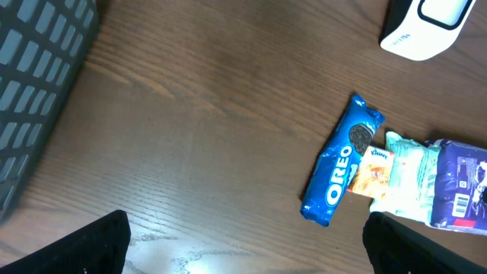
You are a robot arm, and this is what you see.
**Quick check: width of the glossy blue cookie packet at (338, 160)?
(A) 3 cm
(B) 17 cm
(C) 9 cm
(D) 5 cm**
(D) 5 cm

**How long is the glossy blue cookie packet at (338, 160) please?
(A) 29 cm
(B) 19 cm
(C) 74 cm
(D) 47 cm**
(B) 19 cm

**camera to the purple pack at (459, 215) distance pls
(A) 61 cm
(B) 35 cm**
(B) 35 cm

